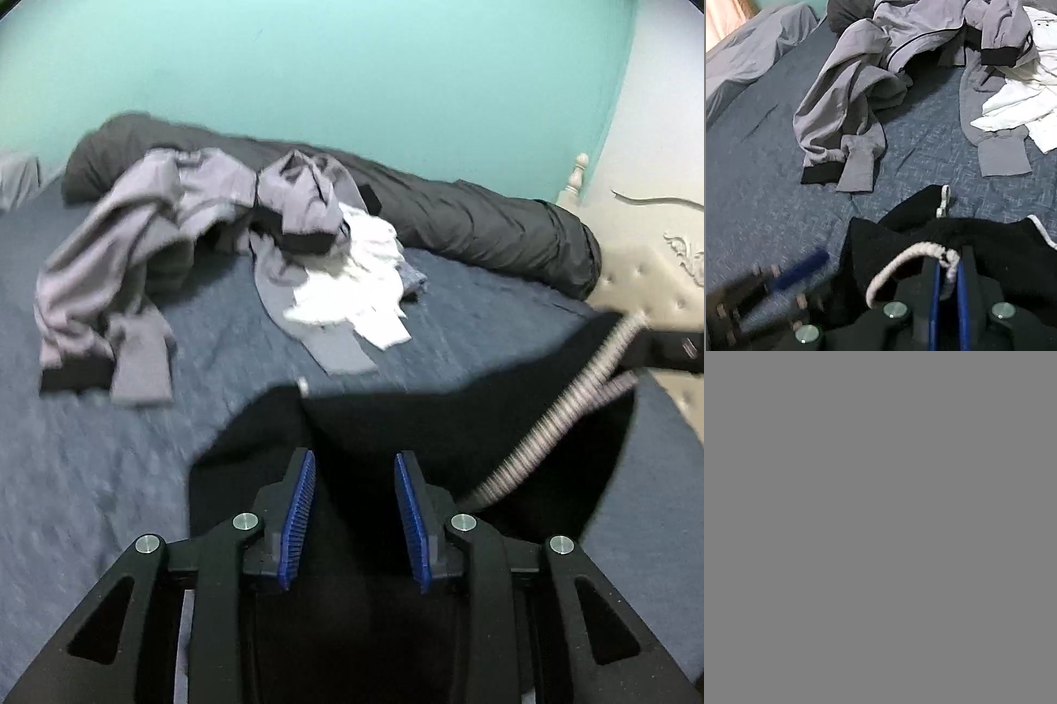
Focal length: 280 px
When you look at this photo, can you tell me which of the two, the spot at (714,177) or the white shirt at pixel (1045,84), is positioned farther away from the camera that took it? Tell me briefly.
The spot at (714,177) sits farther back.
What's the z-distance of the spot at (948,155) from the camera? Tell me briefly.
The depth is 474 millimeters.
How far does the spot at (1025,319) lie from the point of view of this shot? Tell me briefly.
Depth: 64 millimeters.
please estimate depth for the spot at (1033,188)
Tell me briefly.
Around 373 millimeters.
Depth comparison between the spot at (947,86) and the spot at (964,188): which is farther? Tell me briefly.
The spot at (947,86) lies farther out.
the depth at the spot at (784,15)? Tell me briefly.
The spot at (784,15) sits about 1198 millimeters away.
